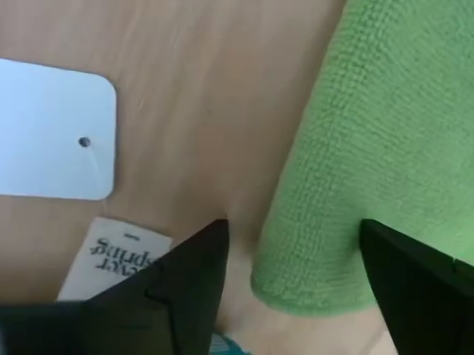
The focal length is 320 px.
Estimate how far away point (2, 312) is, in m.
0.035
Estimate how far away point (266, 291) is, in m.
0.110
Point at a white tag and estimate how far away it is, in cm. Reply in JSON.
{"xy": [28, 127], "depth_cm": 7.8}
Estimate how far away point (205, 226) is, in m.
0.103
